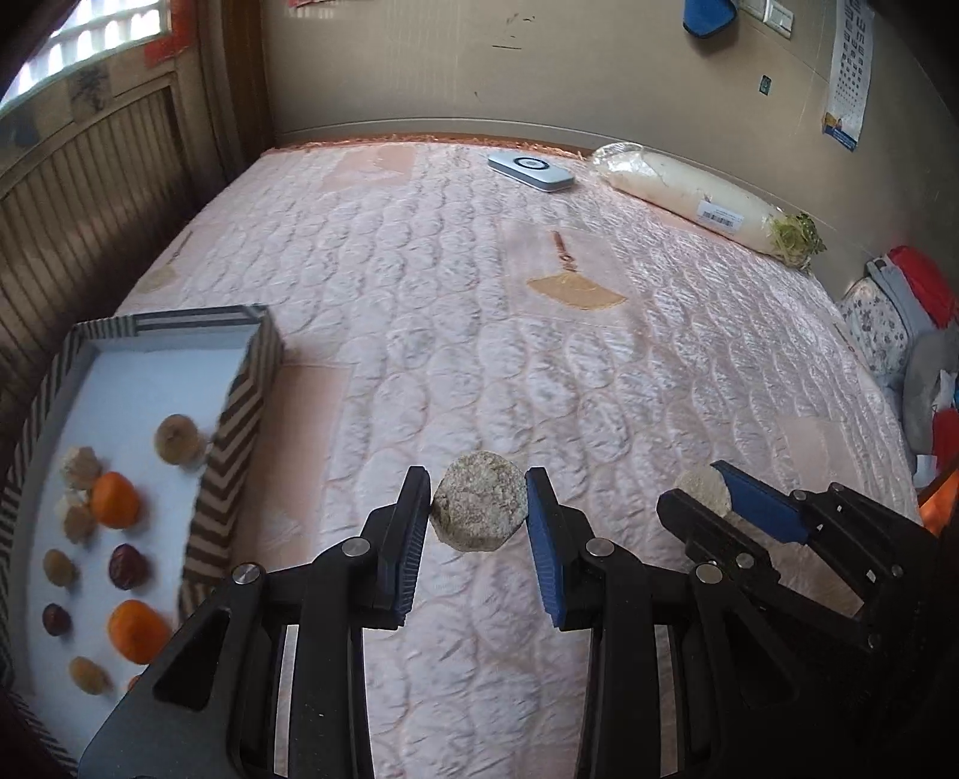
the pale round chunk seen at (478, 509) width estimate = 1 in.
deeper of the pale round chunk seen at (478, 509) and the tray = The tray.
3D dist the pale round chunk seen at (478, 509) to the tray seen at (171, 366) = 9 in.
